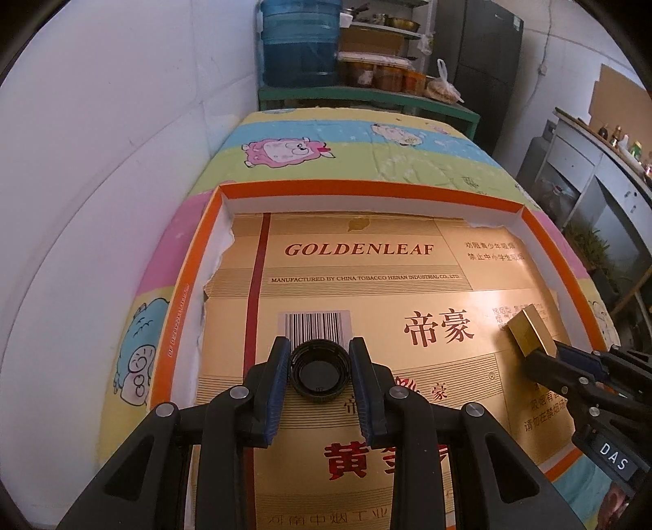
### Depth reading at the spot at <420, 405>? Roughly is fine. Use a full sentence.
Relative to the camera, the spot at <420, 405> sits at a depth of 71 millimeters.

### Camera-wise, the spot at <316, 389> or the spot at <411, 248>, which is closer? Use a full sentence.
Looking at the spot at <316, 389> and the spot at <411, 248>, what sits nearer the lens is the spot at <316, 389>.

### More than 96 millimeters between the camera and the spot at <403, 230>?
Yes

